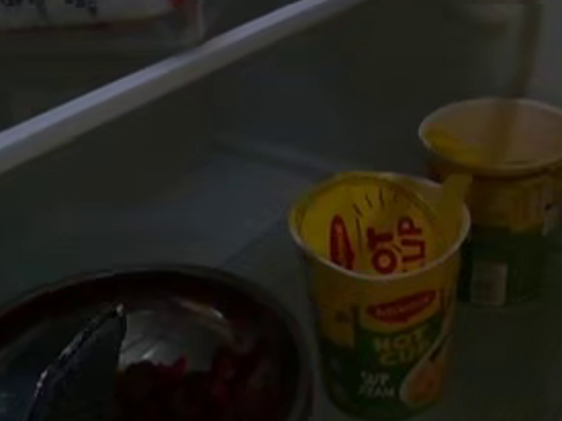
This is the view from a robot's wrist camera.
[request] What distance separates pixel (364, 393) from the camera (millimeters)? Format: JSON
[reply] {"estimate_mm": 411}
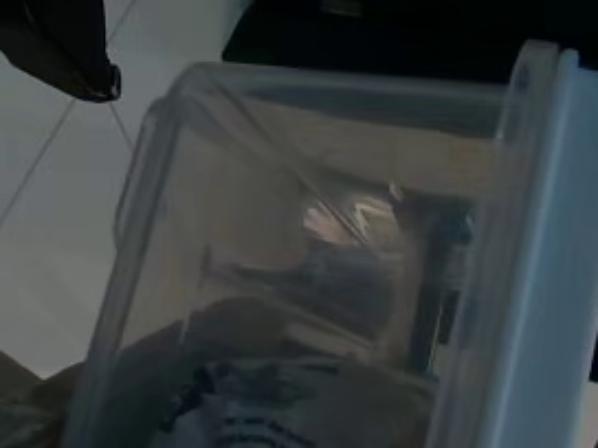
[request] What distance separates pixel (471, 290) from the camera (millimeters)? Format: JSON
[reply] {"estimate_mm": 100}
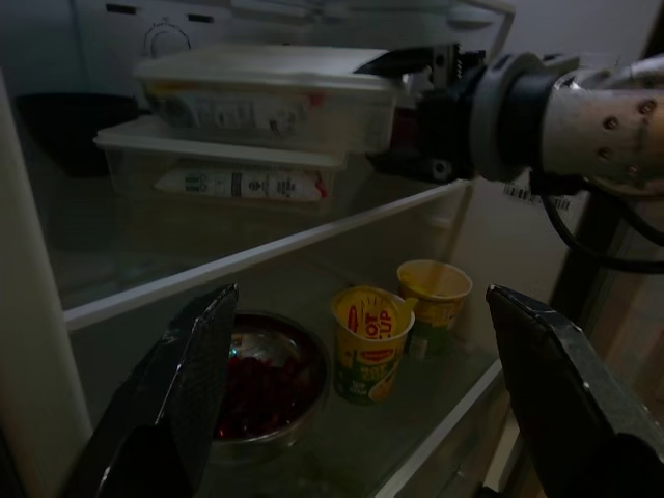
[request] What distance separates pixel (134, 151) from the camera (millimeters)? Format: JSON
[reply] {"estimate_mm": 320}
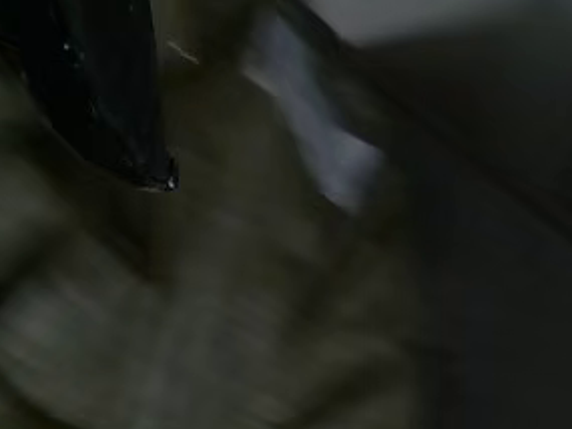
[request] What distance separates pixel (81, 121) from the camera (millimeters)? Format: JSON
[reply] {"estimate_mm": 94}
